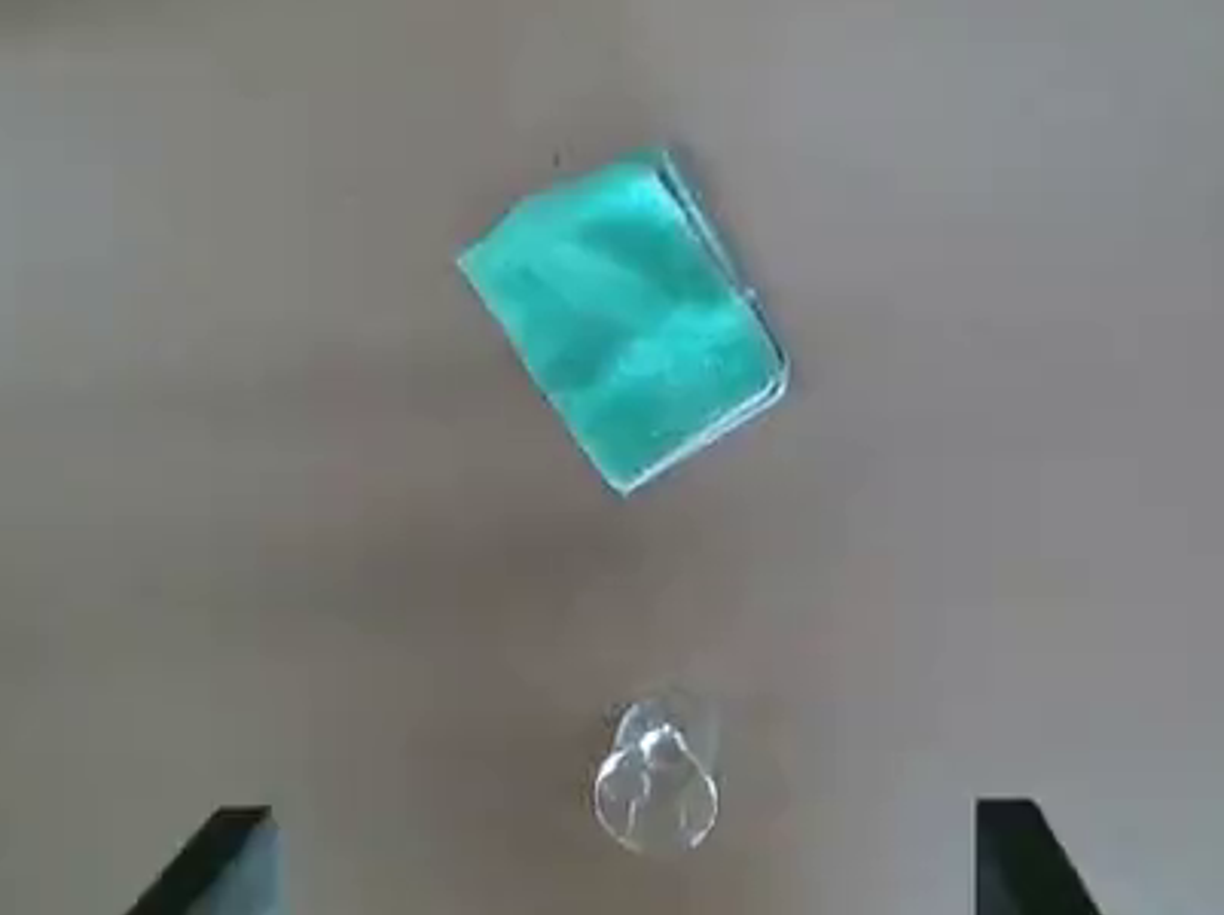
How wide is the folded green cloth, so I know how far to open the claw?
4.6 inches
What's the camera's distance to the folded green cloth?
23.1 inches
